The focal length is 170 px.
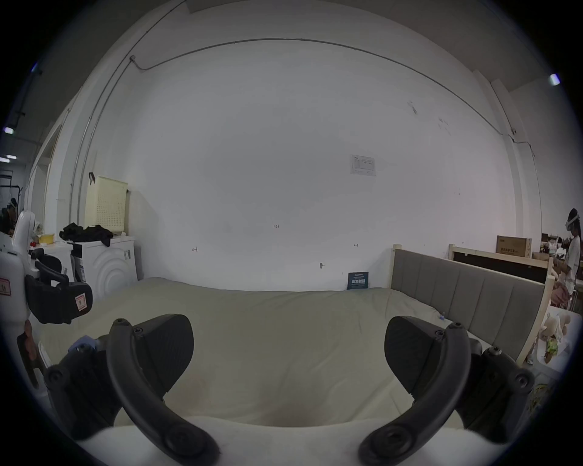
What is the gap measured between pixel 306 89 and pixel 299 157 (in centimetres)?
72.2

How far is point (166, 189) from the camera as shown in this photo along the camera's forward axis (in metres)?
1.178

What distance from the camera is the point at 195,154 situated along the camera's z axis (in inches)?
46.46

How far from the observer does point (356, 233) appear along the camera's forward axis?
1262 mm

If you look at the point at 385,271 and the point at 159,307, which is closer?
the point at 159,307

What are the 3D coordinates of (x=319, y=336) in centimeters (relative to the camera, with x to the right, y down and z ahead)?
(11.8, 43.7, 64.0)

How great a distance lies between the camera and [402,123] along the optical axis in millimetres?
1245

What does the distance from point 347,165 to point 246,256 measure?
3.416 ft

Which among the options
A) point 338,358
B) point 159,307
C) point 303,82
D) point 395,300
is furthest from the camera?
point 303,82

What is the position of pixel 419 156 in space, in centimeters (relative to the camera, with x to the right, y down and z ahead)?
(124.6, -74.6, 126.7)

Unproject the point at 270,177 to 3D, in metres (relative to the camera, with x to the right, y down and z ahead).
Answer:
(-0.154, -0.412, 1.218)

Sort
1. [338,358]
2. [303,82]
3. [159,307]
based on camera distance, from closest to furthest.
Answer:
[338,358]
[159,307]
[303,82]

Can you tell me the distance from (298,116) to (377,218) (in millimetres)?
1056

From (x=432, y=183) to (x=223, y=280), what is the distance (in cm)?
208.3

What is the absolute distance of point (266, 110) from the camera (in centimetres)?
119.1

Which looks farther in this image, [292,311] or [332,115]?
[332,115]

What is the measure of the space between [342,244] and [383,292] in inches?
18.75

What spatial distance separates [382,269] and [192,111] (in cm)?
219.4

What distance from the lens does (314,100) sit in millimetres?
1203

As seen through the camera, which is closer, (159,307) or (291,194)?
(159,307)

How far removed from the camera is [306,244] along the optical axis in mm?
1245

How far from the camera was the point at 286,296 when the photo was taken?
1.072 metres

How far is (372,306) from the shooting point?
0.889 m
